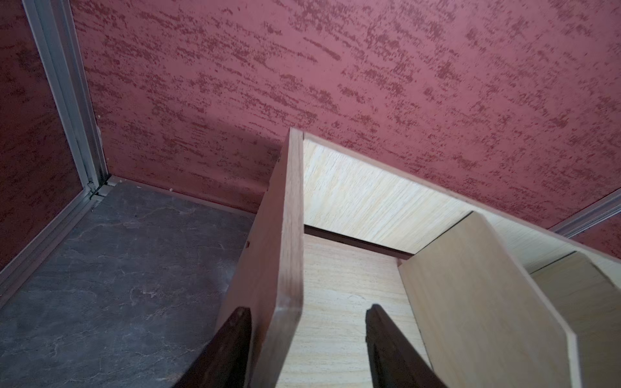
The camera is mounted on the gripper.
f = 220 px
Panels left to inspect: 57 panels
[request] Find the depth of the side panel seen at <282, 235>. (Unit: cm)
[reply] approx. 9.6 centimetres
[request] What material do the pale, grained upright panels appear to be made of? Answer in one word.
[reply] Wood
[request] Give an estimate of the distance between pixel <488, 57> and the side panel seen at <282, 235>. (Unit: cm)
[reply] approx. 45.1 centimetres
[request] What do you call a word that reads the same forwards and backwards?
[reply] A palindrome
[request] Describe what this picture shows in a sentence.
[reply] Two dark gripper fingers reach toward a light wooden unit with upright panels, set on a dark grey surface in front of a reddish patterned wall.
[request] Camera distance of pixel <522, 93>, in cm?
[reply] approx. 38.9 centimetres
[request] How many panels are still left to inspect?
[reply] There are 57 panels left to inspect.
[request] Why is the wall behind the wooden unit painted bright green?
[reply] The wall isn't green; it is a reddish pink with darker streaks.
